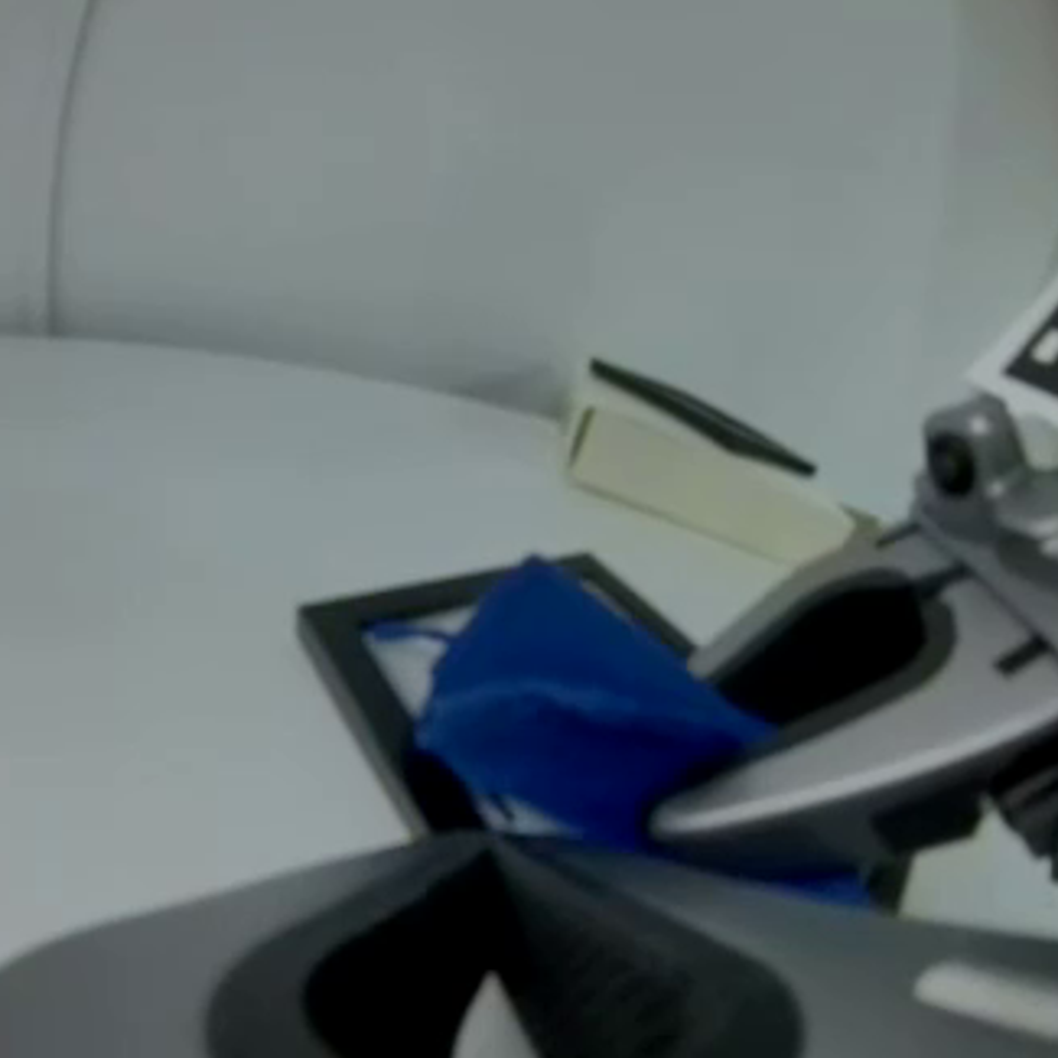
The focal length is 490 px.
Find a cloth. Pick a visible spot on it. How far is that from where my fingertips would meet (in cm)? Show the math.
Where the fingertips would meet: pixel (515, 818), depth ≈ 11.0 cm
Cloth: pixel (558, 704), depth ≈ 10.4 cm
Ahead = object depth − fingertip depth = 10.4 − 11.0 = -0.6 cm
Right of the fingertips ≈ 0.9 cm
Down from the fingertips ≈ -2.9 cm
Distance = √(ahead² + right² + down²) = √((-0.6)² + 0.9² + (-2.9)²) = 3.1 cm
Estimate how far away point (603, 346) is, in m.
0.583
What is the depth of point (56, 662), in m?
0.124
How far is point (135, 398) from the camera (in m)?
0.285
